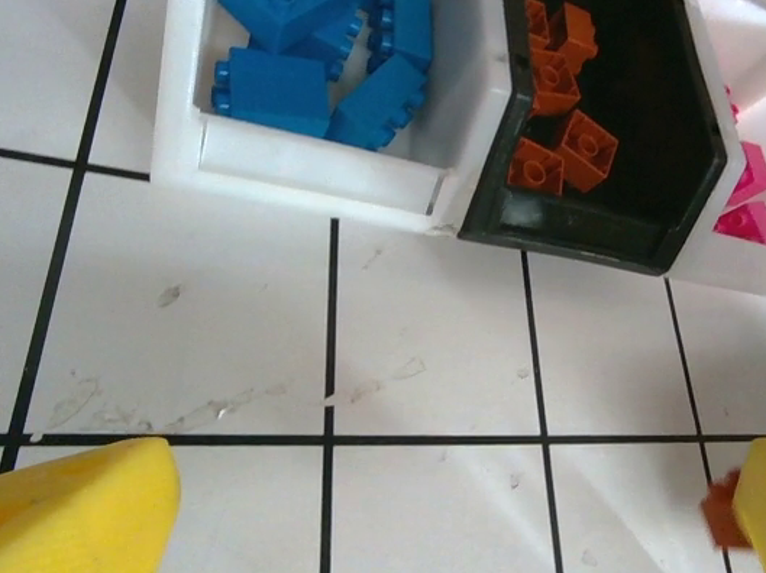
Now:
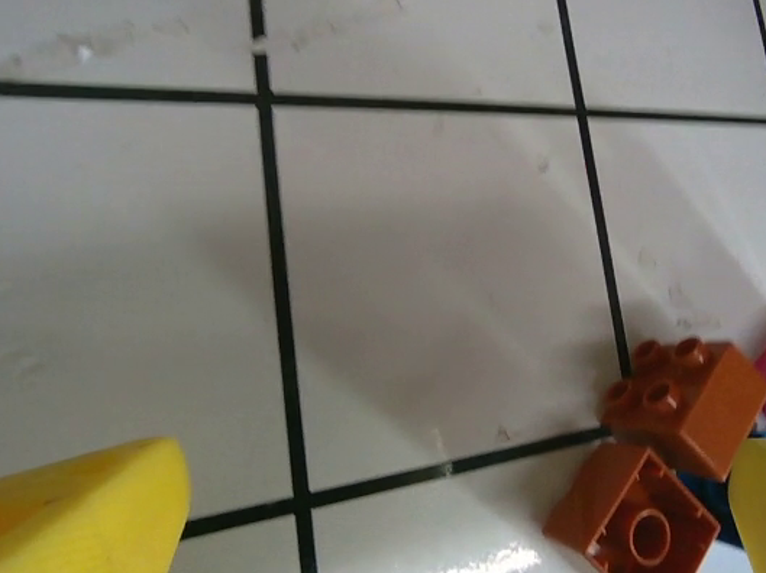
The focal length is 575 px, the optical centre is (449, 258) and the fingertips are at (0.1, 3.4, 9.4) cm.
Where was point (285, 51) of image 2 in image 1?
[346, 403]
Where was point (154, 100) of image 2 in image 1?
[258, 443]
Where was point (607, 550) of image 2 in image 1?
out of view
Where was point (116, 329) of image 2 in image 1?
out of view
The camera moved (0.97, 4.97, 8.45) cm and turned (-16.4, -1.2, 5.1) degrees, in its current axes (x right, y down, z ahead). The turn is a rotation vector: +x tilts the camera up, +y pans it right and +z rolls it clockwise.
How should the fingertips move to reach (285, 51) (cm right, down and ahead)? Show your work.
Match in image 1: (346, 403)
Lens distortion: small
Corrected for the turn = (346, 403) rotated by (16.4, 1.2, -5.1) degrees = (367, 243)
Parallax in y = 243 - 51 = 192 px
Pixels from centre = 243 - 258 = -15 px
Depth = (focal length * move down - pixels from centre * move ahead) / parallax = (575 * 4.97 - (-15) * 8.45) / 192 = (2857.75 - (-126.75)) / 192 = 2984.5 / 192 = 15.5 cm
Right of the camera = (x - centre x) * depth / focal length = (285 - 449) * 15.5 / 575 = -4.4 cm
Down from the camera = (y - centre y) * depth / focal length = (51 - 258) * 15.5 / 575 = -5.6 cm
Offset = (right, down, depth) - fingertips = (-4.4, -5.6, 15.5) - (0.1, 3.4, 9.4) = (-4.5, -9.0, 6.1) cm
Between the fingers? no
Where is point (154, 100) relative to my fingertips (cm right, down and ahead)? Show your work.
Match in image 1: (258, 443)
Lens distortion: small
Corrected for the turn = (258, 443) rotated by (16.4, 1.2, -5.1) degrees = (290, 287)
Parallax in y = 287 - 100 = 187 px
Pixels from centre = 287 - 258 = 29 px
Depth = (focal length * move down - pixels from centre * move ahead) / parallax = (575 * 4.97 - 29 * 8.45) / 187 = (2857.75 - 245.05) / 187 = 2612.7 / 187 = 14.0 cm
Right of the camera = (x - centre x) * depth / focal length = (154 - 449) * 14.0 / 575 = -7.2 cm
Down from the camera = (y - centre y) * depth / focal length = (100 - 258) * 14.0 / 575 = -3.8 cm
Offset = (right, down, depth) - fingertips = (-7.2, -3.8, 14.0) - (0.1, 3.4, 9.4) = (-7.3, -7.2, 4.6) cm
Between the fingers? no
